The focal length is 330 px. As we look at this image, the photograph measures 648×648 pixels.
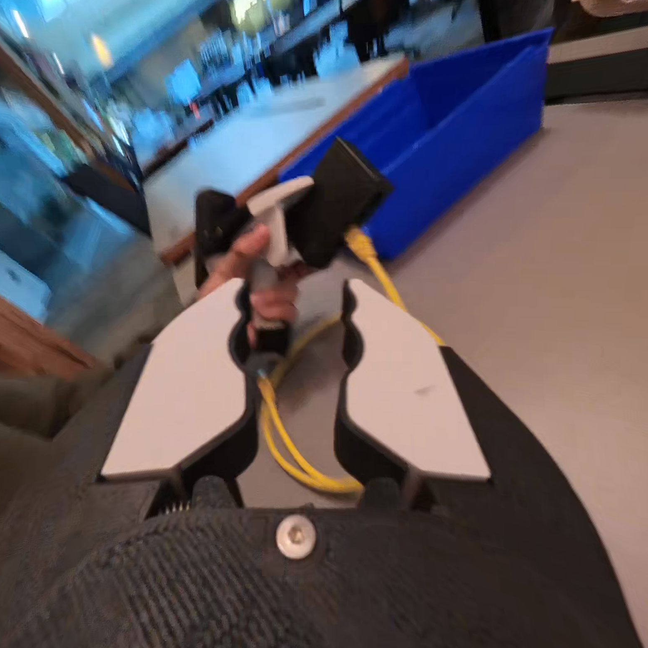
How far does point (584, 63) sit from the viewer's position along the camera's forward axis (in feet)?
1.569

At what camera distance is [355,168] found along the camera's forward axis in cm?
22.7

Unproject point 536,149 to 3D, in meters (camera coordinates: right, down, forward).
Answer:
(0.249, -0.209, 0.408)

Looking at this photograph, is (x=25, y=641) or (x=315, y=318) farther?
(x=315, y=318)

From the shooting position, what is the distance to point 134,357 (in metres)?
0.085

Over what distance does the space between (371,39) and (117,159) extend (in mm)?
2606

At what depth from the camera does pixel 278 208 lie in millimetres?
255

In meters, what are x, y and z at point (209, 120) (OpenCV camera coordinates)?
(-0.944, -1.670, 2.556)

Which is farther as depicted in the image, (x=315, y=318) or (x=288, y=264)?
(x=315, y=318)

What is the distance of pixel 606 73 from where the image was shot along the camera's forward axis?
43.9 cm

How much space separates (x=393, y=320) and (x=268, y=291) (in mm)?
199

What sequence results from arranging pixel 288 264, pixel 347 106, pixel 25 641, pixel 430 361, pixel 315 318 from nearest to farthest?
pixel 25 641 → pixel 430 361 → pixel 288 264 → pixel 315 318 → pixel 347 106

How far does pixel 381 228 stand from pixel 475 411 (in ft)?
1.013

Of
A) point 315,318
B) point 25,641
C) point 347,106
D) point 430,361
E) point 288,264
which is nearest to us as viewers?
point 25,641

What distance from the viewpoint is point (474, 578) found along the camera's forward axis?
0.165 feet

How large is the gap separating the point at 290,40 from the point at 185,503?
13.001 ft

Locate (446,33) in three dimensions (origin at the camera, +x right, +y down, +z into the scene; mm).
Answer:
(1242, -3001, 3365)

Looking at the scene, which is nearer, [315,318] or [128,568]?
[128,568]

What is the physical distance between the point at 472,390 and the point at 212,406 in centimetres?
6.1

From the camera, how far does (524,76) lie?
1.200ft

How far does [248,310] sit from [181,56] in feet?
20.817

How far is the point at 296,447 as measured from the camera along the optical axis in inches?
11.78

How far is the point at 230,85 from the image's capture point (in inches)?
177.10
